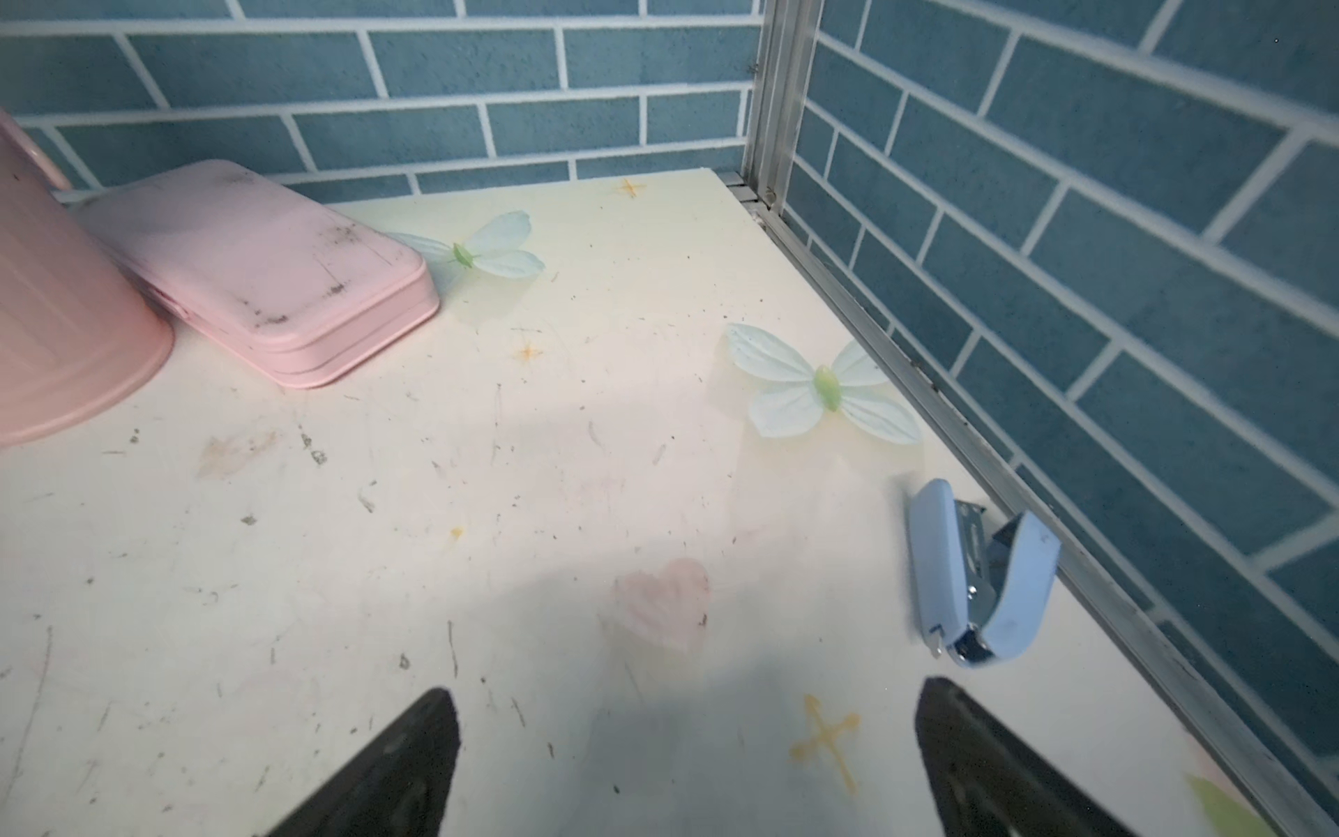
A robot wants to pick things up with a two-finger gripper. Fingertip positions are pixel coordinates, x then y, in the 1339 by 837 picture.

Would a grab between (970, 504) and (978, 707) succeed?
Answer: Yes

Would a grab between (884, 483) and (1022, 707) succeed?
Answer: Yes

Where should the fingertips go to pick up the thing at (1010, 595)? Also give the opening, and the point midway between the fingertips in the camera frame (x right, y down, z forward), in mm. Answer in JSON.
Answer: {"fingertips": [[874, 536], [1073, 620]], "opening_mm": 73, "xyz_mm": [111, 50, 182]}

